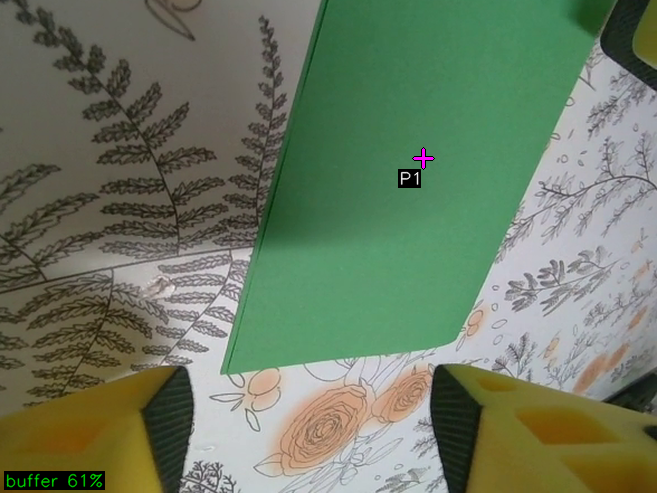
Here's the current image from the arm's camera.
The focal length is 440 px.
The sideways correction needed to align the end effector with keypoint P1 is 3.1 centimetres right.
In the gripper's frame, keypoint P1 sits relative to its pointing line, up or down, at 3.6 centimetres up.
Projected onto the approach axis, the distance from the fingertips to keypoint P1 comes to 4.6 centimetres.
